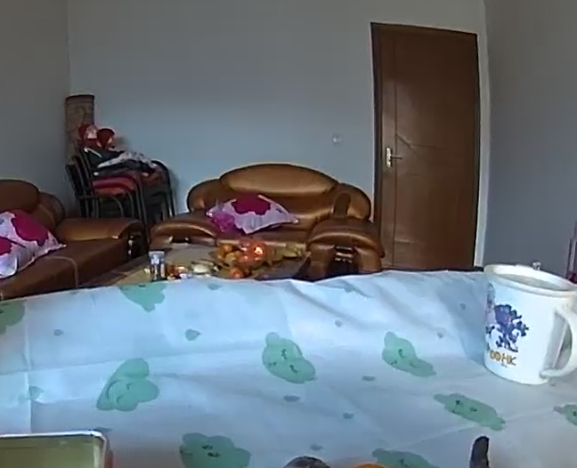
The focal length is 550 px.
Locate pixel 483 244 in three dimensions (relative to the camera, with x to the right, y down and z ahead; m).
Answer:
(1.656, -0.003, 4.465)

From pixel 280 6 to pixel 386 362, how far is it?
4.384 metres

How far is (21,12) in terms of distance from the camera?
383.7 cm

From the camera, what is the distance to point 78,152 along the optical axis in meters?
4.196

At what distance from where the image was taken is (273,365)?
47.3 centimetres

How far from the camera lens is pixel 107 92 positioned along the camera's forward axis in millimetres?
4587

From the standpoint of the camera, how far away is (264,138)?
14.799 feet

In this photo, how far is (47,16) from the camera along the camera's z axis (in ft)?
13.826

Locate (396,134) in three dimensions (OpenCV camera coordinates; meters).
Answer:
(0.907, -0.852, 4.445)

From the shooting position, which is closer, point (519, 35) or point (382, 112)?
point (519, 35)

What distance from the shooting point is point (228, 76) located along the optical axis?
447.6 centimetres

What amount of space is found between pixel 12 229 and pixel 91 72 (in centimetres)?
228.7

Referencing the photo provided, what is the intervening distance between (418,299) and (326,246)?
9.586ft

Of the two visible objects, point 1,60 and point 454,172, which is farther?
point 454,172

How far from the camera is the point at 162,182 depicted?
14.469 feet

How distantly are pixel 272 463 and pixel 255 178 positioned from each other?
12.760ft

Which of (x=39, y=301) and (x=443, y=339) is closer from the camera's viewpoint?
(x=39, y=301)
